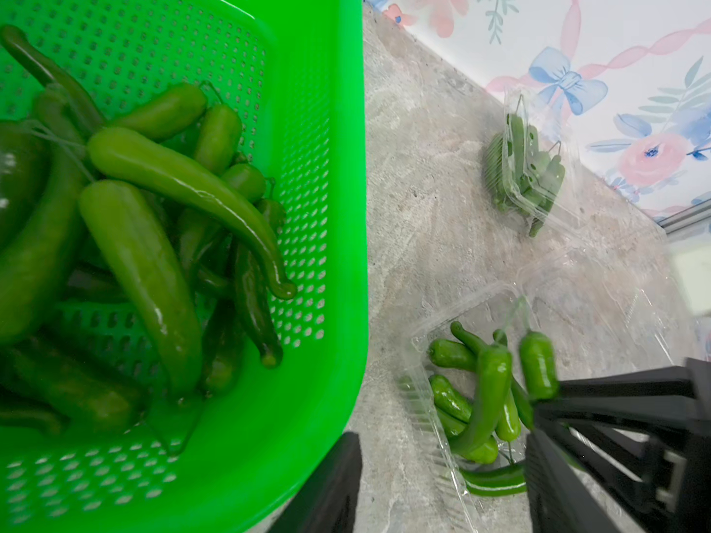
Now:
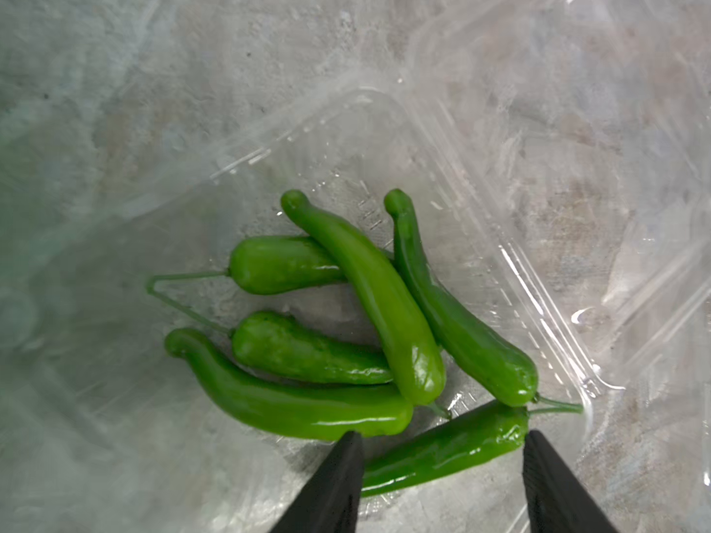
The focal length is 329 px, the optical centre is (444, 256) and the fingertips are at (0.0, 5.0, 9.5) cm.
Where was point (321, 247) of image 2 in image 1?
[474, 365]
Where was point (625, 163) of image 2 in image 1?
[586, 341]
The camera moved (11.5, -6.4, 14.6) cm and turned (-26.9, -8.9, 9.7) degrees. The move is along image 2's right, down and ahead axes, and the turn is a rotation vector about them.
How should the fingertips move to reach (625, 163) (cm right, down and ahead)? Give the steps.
In image 1: (586, 341)
Lens distortion: small
With the camera's turn undone = (586, 341) rotated by (26.9, 8.9, -9.7) degrees = (654, 152)
Disparity in x = 654 - 625 = 29 px
Pixels from centre = 654 - 444 = 210 px
Depth = (focal length · move right - pixels from centre · move ahead) / disparity = (329 · 11.5 - 210 · 14.6) / 29 = (3783.5 - 3066) / 29 = 717.5 / 29 = 24.7 cm
Right of the camera ≈ 13.7 cm
Down from the camera ≈ -6.6 cm
Offset = (right, down, depth) - fingertips = (13.7, -6.6, 24.7) - (0.0, 5.0, 9.5) = (13.7, -11.6, 15.2) cm
If I closed now, would that point be between the fingertips? no
